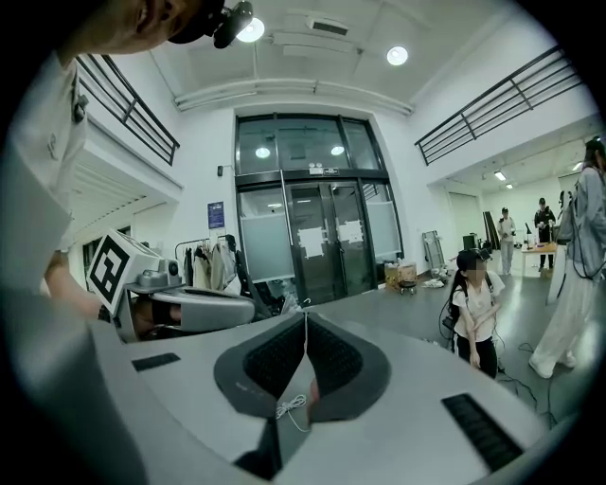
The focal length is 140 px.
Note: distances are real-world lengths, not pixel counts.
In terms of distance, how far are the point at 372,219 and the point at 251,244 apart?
2.642m

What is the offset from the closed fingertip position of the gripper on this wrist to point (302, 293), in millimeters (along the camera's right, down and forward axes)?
(-53, 946, 2560)

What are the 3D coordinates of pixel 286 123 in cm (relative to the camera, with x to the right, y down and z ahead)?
(-46.6, -286.2, 287.4)

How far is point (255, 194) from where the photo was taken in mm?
2620

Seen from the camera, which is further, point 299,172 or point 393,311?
point 299,172

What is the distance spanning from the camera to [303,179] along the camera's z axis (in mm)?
2759

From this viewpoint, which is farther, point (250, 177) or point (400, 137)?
point (400, 137)

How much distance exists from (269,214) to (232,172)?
1060mm

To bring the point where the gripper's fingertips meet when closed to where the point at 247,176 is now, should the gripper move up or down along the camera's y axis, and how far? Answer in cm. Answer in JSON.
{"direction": "up", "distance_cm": 131.3}

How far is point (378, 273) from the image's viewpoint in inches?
119.49

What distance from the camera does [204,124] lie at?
2.152 m

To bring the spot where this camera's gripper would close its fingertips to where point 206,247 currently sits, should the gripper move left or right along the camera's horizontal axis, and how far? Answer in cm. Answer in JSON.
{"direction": "left", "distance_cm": 144.6}

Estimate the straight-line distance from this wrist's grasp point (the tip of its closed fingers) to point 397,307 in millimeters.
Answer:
2578

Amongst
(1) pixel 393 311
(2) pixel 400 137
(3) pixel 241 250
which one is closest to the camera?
(1) pixel 393 311

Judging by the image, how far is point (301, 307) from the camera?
263.6 centimetres

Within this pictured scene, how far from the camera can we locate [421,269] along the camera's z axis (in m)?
2.883

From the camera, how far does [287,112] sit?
2.809 m

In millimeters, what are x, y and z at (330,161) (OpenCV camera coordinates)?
(586, -1854, 3032)

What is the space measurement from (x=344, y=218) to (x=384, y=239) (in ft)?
3.783

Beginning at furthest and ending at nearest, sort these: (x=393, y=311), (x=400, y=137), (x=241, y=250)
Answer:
1. (x=400, y=137)
2. (x=241, y=250)
3. (x=393, y=311)

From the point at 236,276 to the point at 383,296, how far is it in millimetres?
2669

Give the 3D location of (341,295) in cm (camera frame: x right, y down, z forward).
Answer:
(74.2, 111.5, 282.2)

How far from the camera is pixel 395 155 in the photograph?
2.964 meters

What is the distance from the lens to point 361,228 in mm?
2953

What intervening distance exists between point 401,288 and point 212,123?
5.145 m

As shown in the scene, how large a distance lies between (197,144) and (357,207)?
3.610 m

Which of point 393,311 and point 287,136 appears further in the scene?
point 287,136
